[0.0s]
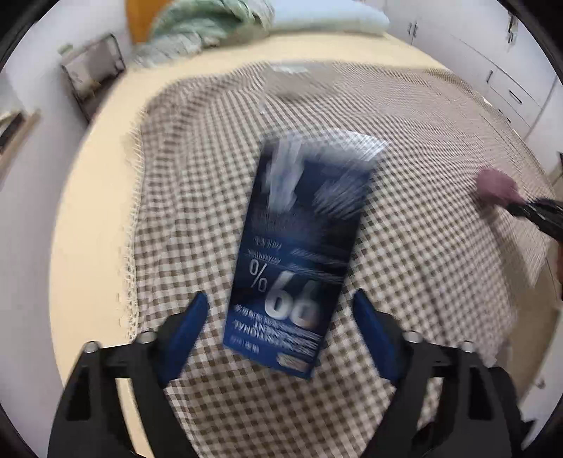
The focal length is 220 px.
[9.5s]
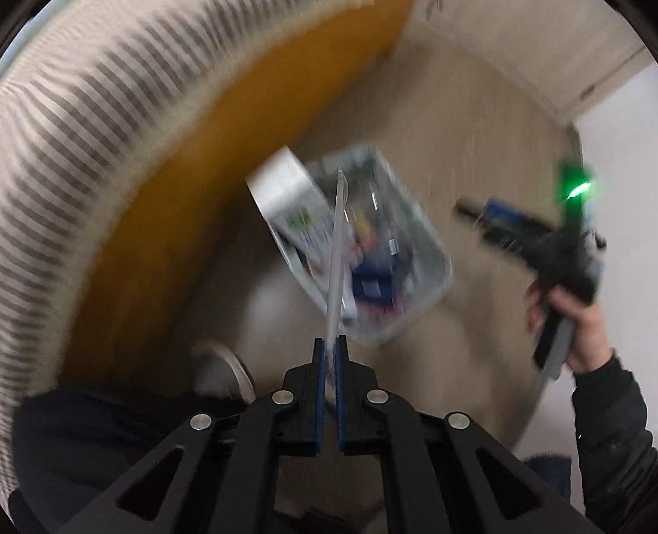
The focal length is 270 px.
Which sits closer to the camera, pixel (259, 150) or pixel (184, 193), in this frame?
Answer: Pixel (184, 193)
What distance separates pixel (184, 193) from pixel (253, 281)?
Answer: 25.0 centimetres
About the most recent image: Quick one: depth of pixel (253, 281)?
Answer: 49.1 centimetres
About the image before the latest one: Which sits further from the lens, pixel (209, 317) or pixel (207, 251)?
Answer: Pixel (207, 251)
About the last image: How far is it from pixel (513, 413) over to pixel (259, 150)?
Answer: 63.7 centimetres
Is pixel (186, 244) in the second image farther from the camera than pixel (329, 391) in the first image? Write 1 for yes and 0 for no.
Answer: 1
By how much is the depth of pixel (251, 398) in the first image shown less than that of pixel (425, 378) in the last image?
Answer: 23.6 centimetres
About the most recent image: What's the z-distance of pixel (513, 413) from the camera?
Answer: 33.0 centimetres
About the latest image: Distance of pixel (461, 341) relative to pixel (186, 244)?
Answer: 46.3 centimetres
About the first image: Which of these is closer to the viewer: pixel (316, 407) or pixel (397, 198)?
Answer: Pixel (316, 407)
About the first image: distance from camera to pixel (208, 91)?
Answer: 33.1 centimetres
